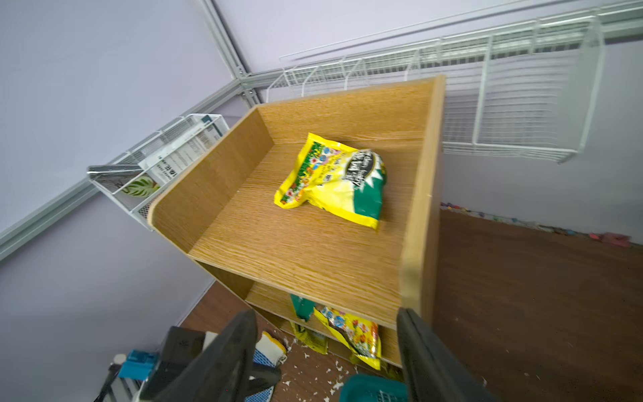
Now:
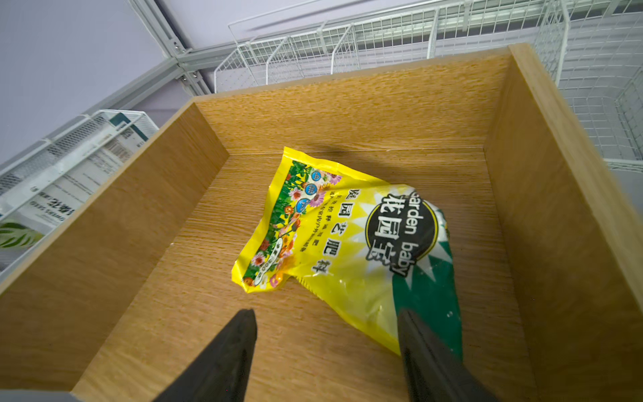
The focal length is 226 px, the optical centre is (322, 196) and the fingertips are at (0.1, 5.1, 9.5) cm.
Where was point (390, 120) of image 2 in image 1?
[374, 119]
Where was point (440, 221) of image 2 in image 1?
[377, 159]
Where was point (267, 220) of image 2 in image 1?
[295, 173]
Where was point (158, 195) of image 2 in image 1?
[233, 161]
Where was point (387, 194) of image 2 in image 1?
[358, 152]
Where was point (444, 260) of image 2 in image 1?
[378, 178]
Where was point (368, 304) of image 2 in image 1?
[341, 199]
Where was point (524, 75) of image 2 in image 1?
[433, 93]
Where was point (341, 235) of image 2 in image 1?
[333, 172]
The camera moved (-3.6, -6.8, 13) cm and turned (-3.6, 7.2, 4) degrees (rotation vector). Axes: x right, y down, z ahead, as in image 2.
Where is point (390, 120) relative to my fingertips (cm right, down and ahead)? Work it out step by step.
In image 1: (374, 119)
Lens distortion: small
Corrected for the turn = (374, 119) rotated by (3.6, -7.2, -4) degrees = (340, 102)
Shift in x = 340 - 390 = -50 px
Pixels from centre = 340 - 322 = 18 px
Depth = (focal length × move right - pixels from centre × move ahead) / shift = (226 × (-3.6) - 18 × 13) / (-50) = (-813.6 - 234) / (-50) = -1047.6 / (-50) = 21.0 cm
Right of the camera ≈ 6.3 cm
Down from the camera ≈ -6.6 cm
From the fingertips = (right, down, depth) - fingertips = (6.3, -6.6, 21.0) - (0.1, 5.1, 9.5) = (6.2, -11.7, 11.5) cm
Between the fingers? no
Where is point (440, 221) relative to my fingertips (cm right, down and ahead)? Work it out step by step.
In image 1: (377, 159)
Lens distortion: small
Corrected for the turn = (377, 159) rotated by (3.6, -7.2, -4) degrees = (345, 142)
Shift in x = 345 - 440 = -95 px
Pixels from centre = 345 - 322 = 23 px
Depth = (focal length × move right - pixels from centre × move ahead) / shift = (226 × (-3.6) - 23 × 13) / (-95) = (-813.6 - 299) / (-95) = -1112.6 / (-95) = 11.7 cm
Right of the camera = (x - centre x) × depth / focal length = (440 - 322) × 11.7 / 226 = 6.1 cm
Down from the camera = (y - centre y) × depth / focal length = (221 - 196) × 11.7 / 226 = 1.3 cm
From the fingertips = (right, down, depth) - fingertips = (6.1, 1.3, 11.7) - (0.1, 5.1, 9.5) = (6.0, -3.8, 2.2) cm
Between the fingers? no
